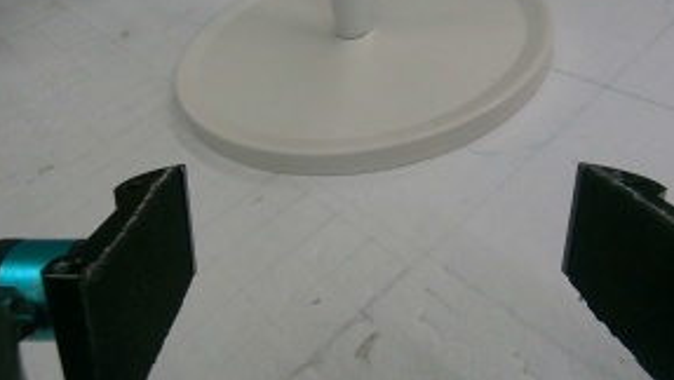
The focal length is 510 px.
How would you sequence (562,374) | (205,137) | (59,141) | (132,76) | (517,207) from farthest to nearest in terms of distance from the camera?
(132,76), (59,141), (205,137), (517,207), (562,374)

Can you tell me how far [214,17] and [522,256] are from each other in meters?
0.251

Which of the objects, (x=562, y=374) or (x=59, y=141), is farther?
(x=59, y=141)

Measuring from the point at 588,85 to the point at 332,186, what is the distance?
0.127 meters

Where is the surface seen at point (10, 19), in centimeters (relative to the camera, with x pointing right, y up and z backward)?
(-28.4, 14.8, -43.1)

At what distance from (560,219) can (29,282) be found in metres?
0.168

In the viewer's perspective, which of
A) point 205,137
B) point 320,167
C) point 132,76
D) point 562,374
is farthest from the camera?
point 132,76

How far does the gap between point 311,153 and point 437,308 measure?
85 millimetres

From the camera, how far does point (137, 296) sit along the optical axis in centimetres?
8.0

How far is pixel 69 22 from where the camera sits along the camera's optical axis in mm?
404

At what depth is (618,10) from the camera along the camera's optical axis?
0.902 ft

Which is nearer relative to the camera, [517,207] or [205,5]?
[517,207]

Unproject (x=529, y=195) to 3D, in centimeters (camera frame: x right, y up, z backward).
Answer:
(7.3, -0.2, -19.5)

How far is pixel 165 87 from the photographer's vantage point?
30.1 cm

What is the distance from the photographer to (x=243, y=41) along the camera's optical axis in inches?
11.84

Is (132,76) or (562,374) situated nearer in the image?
(562,374)

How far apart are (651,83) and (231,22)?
23.5cm

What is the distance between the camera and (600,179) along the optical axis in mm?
90

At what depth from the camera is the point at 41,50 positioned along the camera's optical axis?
14.71 inches

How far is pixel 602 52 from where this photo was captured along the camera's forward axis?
0.251 metres

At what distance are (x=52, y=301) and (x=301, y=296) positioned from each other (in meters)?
0.118

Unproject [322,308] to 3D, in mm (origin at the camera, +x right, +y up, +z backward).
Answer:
(-5, -40, -176)

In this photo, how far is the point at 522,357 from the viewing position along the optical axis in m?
0.152
